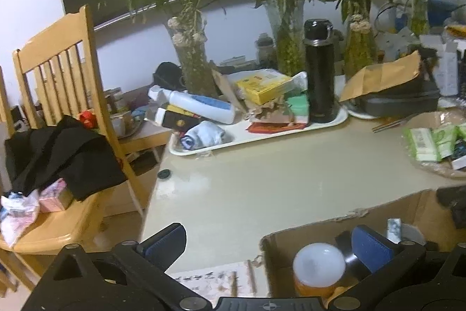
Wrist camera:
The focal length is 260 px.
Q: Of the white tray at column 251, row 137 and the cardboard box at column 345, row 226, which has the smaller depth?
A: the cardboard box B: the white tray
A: A
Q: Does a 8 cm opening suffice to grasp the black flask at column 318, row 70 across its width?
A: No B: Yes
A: B
